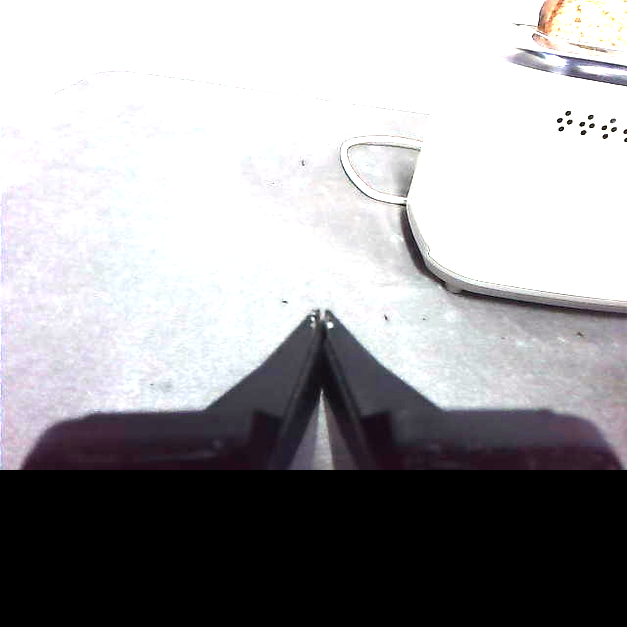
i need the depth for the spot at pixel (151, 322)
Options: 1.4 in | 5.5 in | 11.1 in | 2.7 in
11.1 in
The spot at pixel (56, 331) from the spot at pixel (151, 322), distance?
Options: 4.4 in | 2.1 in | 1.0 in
2.1 in
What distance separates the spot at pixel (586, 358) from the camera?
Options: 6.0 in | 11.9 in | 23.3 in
11.9 in
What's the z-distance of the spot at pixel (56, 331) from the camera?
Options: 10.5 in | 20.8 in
10.5 in
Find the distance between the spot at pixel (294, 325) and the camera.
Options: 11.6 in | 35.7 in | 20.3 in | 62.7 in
11.6 in
